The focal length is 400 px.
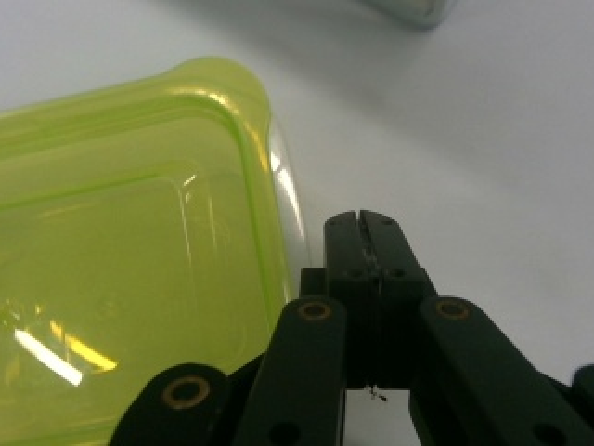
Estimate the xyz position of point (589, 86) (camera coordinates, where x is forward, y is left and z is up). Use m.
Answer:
(0.137, -0.105, 0.049)

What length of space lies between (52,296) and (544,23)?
20.6cm

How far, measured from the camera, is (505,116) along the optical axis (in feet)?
0.463

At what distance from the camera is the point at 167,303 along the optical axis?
14.1 centimetres

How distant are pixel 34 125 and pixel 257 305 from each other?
0.397 feet

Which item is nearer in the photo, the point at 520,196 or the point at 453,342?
the point at 453,342

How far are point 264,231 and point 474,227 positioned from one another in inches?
2.89

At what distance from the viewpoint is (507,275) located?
0.134 m

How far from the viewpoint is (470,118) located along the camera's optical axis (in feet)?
0.471

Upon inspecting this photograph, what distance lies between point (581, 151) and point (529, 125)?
0.020m

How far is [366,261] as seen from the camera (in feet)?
0.283

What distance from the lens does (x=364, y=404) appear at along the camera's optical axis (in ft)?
0.434

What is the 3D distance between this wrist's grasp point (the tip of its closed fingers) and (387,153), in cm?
5.2

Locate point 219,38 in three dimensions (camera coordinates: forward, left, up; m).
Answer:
(0.165, 0.031, 0.075)

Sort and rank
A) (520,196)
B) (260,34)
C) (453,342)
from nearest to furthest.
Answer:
(453,342) → (520,196) → (260,34)

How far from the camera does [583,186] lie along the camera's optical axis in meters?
0.133

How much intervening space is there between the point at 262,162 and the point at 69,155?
80 mm

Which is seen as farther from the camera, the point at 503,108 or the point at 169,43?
the point at 169,43

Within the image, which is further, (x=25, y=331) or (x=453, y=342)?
(x=25, y=331)

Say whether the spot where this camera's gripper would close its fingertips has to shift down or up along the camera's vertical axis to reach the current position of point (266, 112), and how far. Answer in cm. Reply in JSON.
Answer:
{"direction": "up", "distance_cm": 5.1}

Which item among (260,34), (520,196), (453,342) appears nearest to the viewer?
(453,342)

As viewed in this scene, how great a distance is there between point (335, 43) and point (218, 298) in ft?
0.348

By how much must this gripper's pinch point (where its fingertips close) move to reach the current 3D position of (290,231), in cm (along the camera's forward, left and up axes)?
(2.7, 1.8, 0.6)

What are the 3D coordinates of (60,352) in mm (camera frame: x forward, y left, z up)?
(144, 81, -45)

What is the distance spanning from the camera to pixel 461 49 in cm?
14.7

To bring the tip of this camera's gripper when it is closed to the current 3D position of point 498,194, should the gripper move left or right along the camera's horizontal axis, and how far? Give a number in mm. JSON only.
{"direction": "right", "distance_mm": 55}

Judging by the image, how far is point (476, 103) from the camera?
0.471 ft
